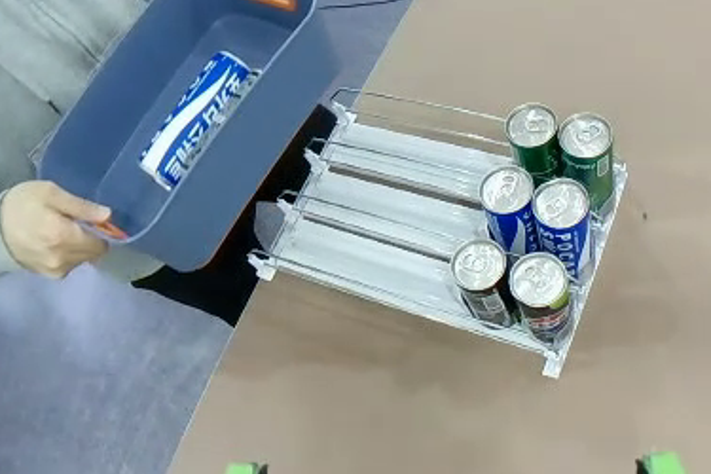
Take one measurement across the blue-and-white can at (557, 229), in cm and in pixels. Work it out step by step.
Real size ≈ 4.7 cm
Opposite edges: (539, 231), (590, 227)
Apparent size = sqrt((590 - 539)^2 + (231 - 227)^2) = 51 px
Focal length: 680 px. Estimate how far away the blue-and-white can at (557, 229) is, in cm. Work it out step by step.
Depth = focal length * real size / apparent size = 680 * 4.7 / 51 = 62.7 cm
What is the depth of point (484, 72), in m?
0.864
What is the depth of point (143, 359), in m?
1.829
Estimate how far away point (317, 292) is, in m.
0.780
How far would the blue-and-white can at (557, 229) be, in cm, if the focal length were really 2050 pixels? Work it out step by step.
Depth = focal length * real size / apparent size = 2050 * 4.7 / 51 = 188.9 cm
